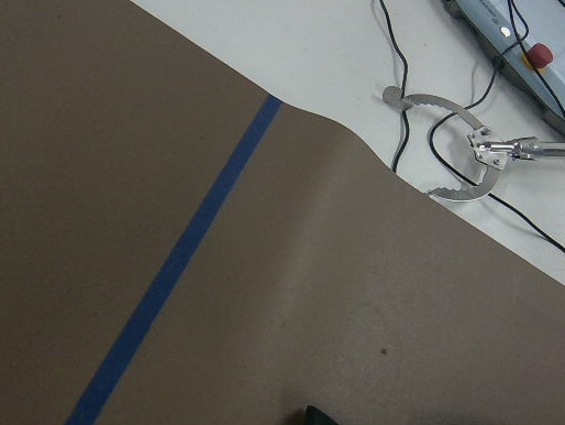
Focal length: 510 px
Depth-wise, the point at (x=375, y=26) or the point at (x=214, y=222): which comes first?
The point at (x=214, y=222).

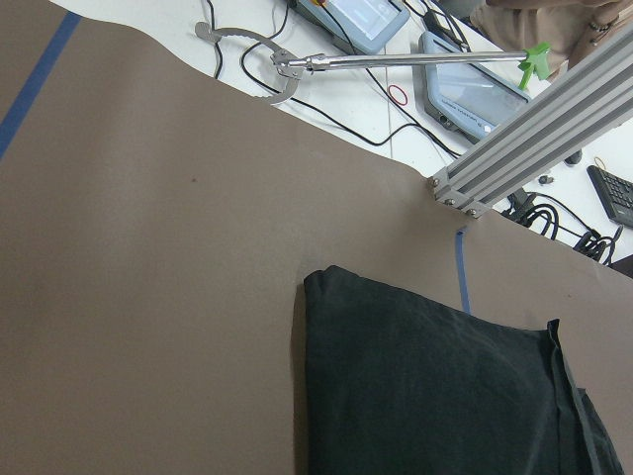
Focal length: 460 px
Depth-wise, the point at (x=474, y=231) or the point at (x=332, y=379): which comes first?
The point at (x=332, y=379).

